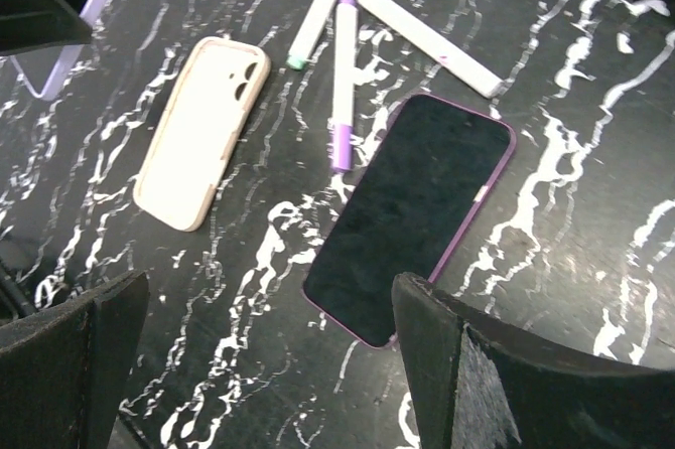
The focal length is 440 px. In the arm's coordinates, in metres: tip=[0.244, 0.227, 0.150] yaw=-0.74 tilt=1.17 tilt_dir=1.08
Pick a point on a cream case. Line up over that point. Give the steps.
Cream case: at (199, 129)
Spot straight below the gripper: (387, 301)
Offset right in the image ≈ -0.142 m
Offset up in the image ≈ 0.140 m
Image right, in the arm's axes = (cos(yaw), sin(yaw)) = (cos(-0.74), sin(-0.74)) = (0.738, -0.674)
Image up, in the arm's axes = (-sin(yaw), cos(yaw)) = (0.674, 0.738)
Move = offset right × image right + offset up × image up = -0.142 × (0.738, -0.674) + 0.140 × (0.674, 0.738) = (-0.010, 0.199) m
Target = tip + move = (0.244, 0.227) + (-0.010, 0.199) = (0.234, 0.426) m
Distance to move = √((-0.010)² + 0.199²) = 0.199 m
Lined up to begin with (within 0.02 m)? 0.199 ≥ 0.02, so no
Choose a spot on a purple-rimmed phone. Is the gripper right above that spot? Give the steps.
Purple-rimmed phone: at (412, 219)
Spot straight below the gripper: (387, 301)
Offset right in the image ≈ 0.020 m
Offset up in the image ≈ 0.046 m
Image right, in the arm's axes = (cos(yaw), sin(yaw)) = (cos(-0.74), sin(-0.74)) = (0.738, -0.674)
Image up, in the arm's axes = (-sin(yaw), cos(yaw)) = (0.674, 0.738)
Move = offset right × image right + offset up × image up = 0.020 × (0.738, -0.674) + 0.046 × (0.674, 0.738) = (0.046, 0.020) m
Target = tip + move = (0.244, 0.227) + (0.046, 0.020) = (0.290, 0.247) m
Distance to move = √(0.046² + 0.020²) = 0.050 m
Lined up (within 0.02 m)? 0.050 ≥ 0.02, so no
